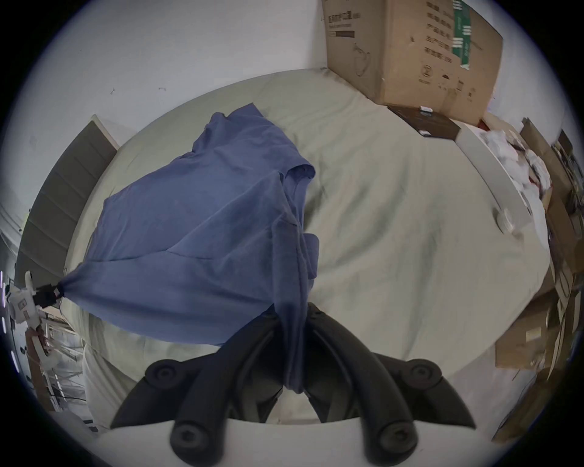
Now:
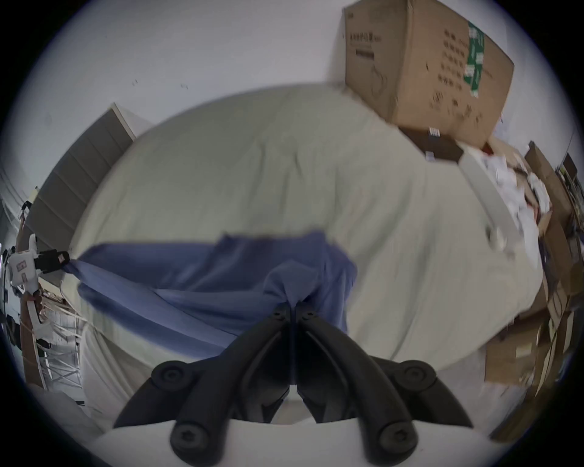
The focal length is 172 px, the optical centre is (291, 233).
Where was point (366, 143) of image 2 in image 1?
[354, 124]
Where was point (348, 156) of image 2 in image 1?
[334, 139]
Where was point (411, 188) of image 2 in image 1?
[407, 169]
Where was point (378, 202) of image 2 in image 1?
[372, 188]
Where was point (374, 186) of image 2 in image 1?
[366, 170]
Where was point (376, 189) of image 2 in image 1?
[368, 173]
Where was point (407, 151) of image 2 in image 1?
[400, 130]
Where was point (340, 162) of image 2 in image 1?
[326, 146]
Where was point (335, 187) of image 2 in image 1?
[321, 175]
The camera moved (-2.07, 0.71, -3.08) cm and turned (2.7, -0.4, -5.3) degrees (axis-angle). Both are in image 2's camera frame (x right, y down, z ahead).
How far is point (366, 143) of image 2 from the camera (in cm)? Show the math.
In image 1: (354, 124)
Lens distortion: too large to triangulate
Depth by eye: about 35.2 cm
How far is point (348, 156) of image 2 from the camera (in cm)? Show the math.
In image 1: (334, 139)
Lens distortion: too large to triangulate
Depth by eye: about 33.0 cm
